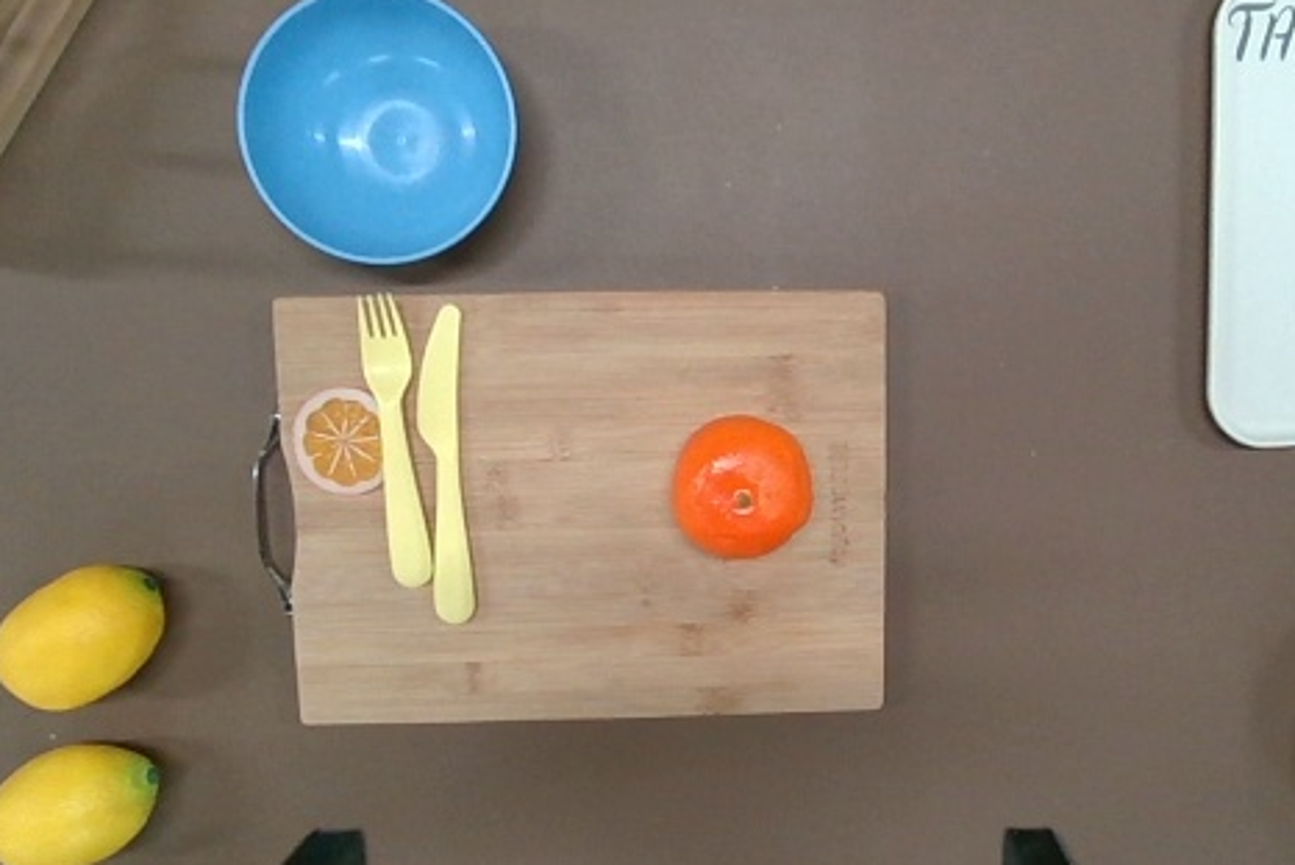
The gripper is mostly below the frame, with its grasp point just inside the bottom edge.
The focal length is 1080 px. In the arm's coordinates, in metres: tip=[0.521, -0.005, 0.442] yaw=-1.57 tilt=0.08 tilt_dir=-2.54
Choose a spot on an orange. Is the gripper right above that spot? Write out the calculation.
Orange: pixel (743, 490)
Spot straight below the gripper: (703, 453)
Error right in the picture ≈ 0.020 m
Error up in the picture ≈ -0.018 m
Picture right, in the arm's axes = (cos(yaw), sin(yaw)) = (cos(-1.57), sin(-1.57)) = (0.001, -1.000)
Picture up, in the arm's axes = (-sin(yaw), cos(yaw)) = (1.000, 0.001)
Move = error right × picture right + error up × picture up = 0.020 × (0.001, -1.000) + (-0.018) × (1.000, 0.001) = (-0.018, -0.020) m
New position = tip + move = (0.521, -0.005) + (-0.018, -0.020) = (0.503, -0.025) m
Distance to move = √((-0.018)² + (-0.020)²) = 0.027 m
Lined up (within 0.02 m)? 0.027 ≥ 0.02, so no
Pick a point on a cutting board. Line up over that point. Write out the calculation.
Cutting board: pixel (609, 616)
Spot straight below the gripper: (703, 453)
Error right in the picture ≈ -0.054 m
Error up in the picture ≈ -0.097 m
Picture right, in the arm's axes = (cos(yaw), sin(yaw)) = (cos(-1.57), sin(-1.57)) = (0.001, -1.000)
Picture up, in the arm's axes = (-sin(yaw), cos(yaw)) = (1.000, 0.001)
Move = error right × picture right + error up × picture up = -0.054 × (0.001, -1.000) + (-0.097) × (1.000, 0.001) = (-0.097, 0.054) m
New position = tip + move = (0.521, -0.005) + (-0.097, 0.054) = (0.424, 0.049) m
Distance to move = √((-0.097)² + 0.054²) = 0.111 m
Lined up to begin with (within 0.02 m)? 0.111 ≥ 0.02, so no
